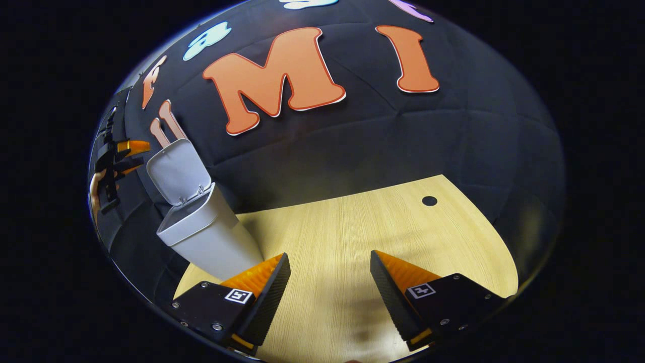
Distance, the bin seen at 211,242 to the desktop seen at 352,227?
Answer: 37.0 centimeters
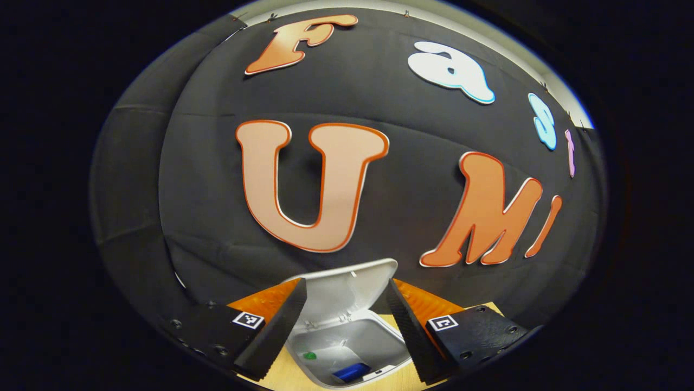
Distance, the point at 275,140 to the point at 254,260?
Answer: 37.5 centimeters
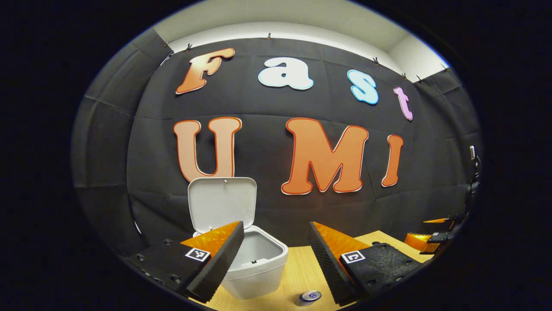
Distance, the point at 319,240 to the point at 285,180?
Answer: 40.3 centimeters
